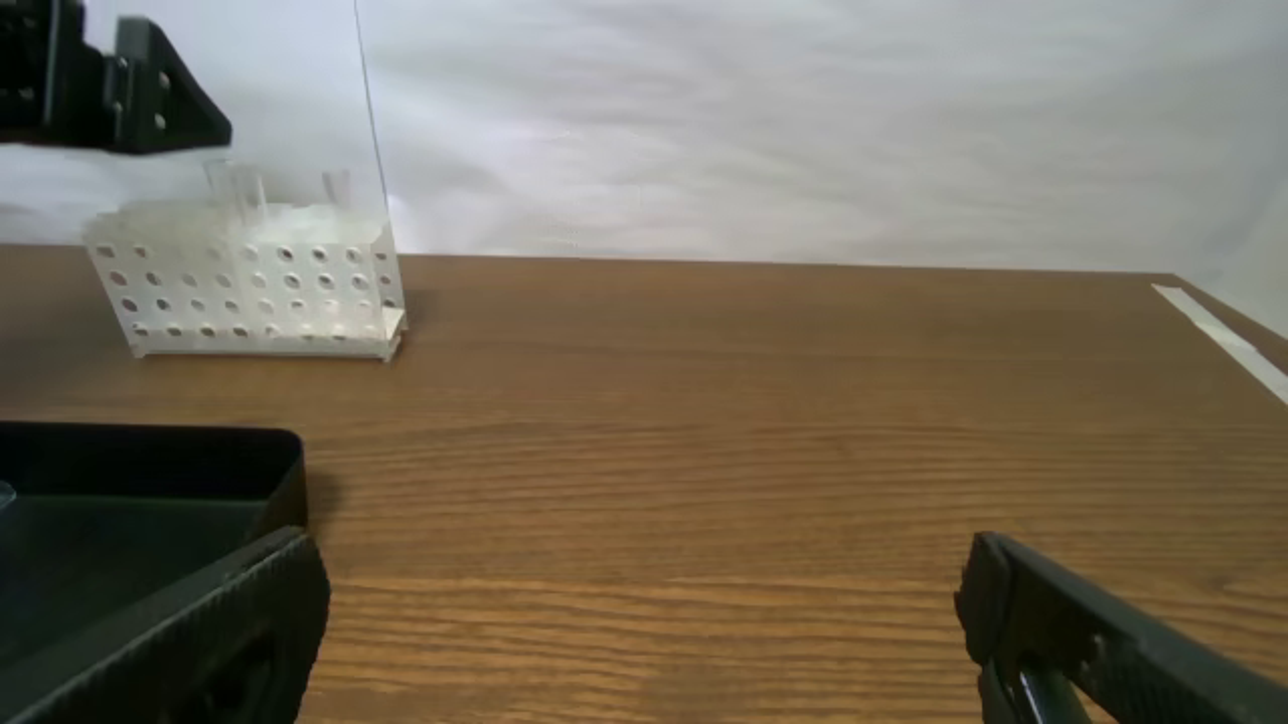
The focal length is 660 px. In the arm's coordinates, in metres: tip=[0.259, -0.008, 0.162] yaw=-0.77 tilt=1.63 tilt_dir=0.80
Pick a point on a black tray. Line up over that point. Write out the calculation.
Black tray: pixel (149, 493)
Where the gripper would land: below the picture
Gap right in the picture ≈ -0.258 m
Gap up in the picture ≈ 0.167 m
Picture right, in the arm's axes = (cos(yaw), sin(yaw)) = (cos(-0.77), sin(-0.77)) = (0.718, -0.696)
Picture up, in the arm's axes = (-sin(yaw), cos(yaw)) = (0.696, 0.718)
Move = gap right × picture right + gap up × picture up = -0.258 × (0.718, -0.696) + 0.167 × (0.696, 0.718) = (-0.069, 0.299) m
Goal = tip + move = (0.259, -0.008) + (-0.069, 0.299) = (0.190, 0.291) m
Distance to move = √((-0.069)² + 0.299²) = 0.307 m
Already lined up (within 0.02 m)? 0.307 ≥ 0.02, so no
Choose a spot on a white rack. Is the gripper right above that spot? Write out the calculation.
White rack: pixel (254, 298)
Where the gripper would land: below the picture
Gap right in the picture ≈ -0.280 m
Gap up in the picture ≈ 0.316 m
Picture right, in the arm's axes = (cos(yaw), sin(yaw)) = (cos(-0.77), sin(-0.77)) = (0.718, -0.696)
Picture up, in the arm's axes = (-sin(yaw), cos(yaw)) = (0.696, 0.718)
Move = gap right × picture right + gap up × picture up = -0.280 × (0.718, -0.696) + 0.316 × (0.696, 0.718) = (0.019, 0.422) m
Goal = tip + move = (0.259, -0.008) + (0.019, 0.422) = (0.278, 0.414) m
Distance to move = √(0.019² + 0.422²) = 0.422 m
Lined up (within 0.02 m)? 0.422 ≥ 0.02, so no
